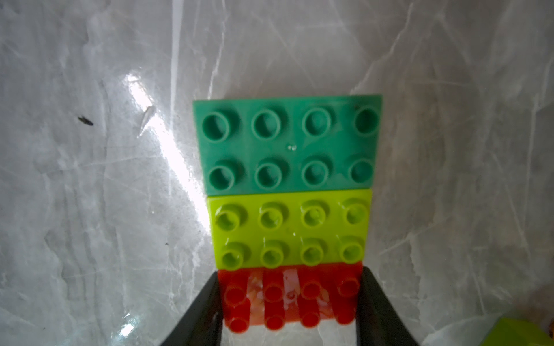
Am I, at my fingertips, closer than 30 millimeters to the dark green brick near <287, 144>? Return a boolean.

false

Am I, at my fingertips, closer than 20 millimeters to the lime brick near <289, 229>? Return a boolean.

false

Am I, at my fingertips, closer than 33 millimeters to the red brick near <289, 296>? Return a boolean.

true

